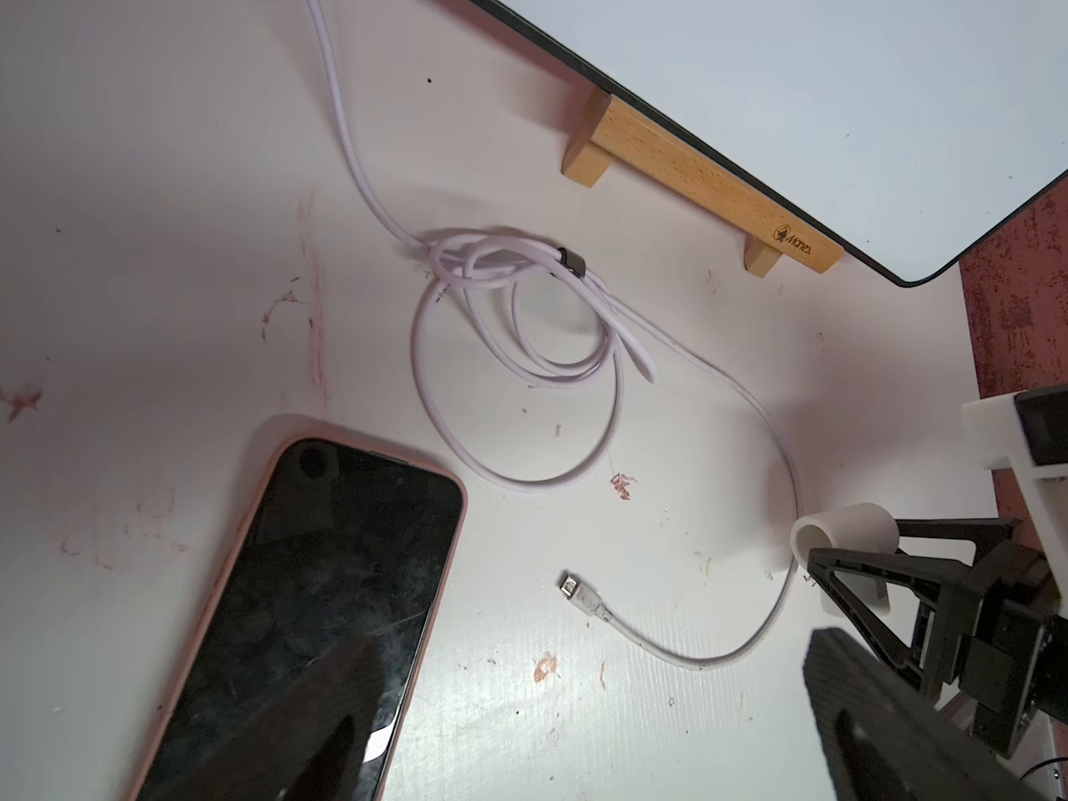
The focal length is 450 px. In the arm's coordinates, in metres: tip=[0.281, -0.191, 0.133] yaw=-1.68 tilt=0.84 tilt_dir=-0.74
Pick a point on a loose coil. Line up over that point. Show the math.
Loose coil: at (486, 264)
Where the gripper would land: (446, 567)
Gap right in the image ≈ 0.014 m
Gap up in the image ≈ 0.132 m
Image right, in the arm's axes = (cos(yaw), sin(yaw)) = (cos(-1.68), sin(-1.68)) = (-0.109, -0.994)
Image up, in the arm's axes = (-sin(yaw), cos(yaw)) = (0.994, -0.109)
Move = gap right × image right + gap up × image up = 0.014 × (-0.109, -0.994) + 0.132 × (0.994, -0.109) = (0.130, -0.028) m
Goal = tip + move = (0.281, -0.191) + (0.130, -0.028) = (0.411, -0.219) m
Distance to move = √(0.130² + (-0.028)²) = 0.133 m
Already lined up (within 0.02 m)? 0.133 ≥ 0.02, so no
